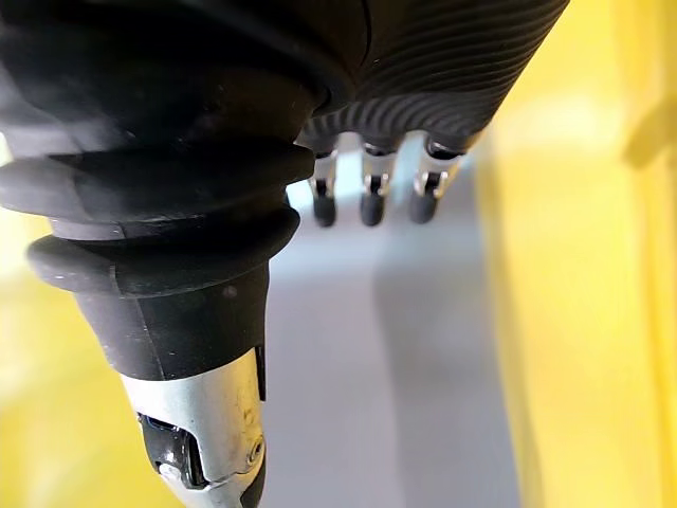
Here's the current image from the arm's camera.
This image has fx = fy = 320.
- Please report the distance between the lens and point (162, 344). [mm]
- 73 millimetres
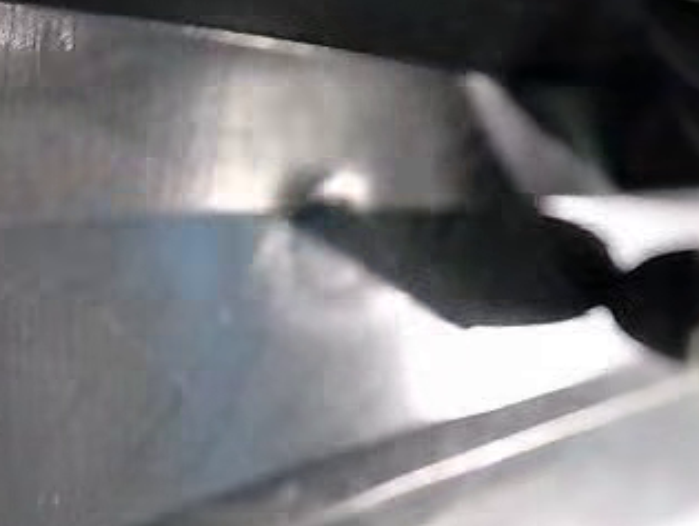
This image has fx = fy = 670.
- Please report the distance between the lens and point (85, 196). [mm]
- 81 millimetres
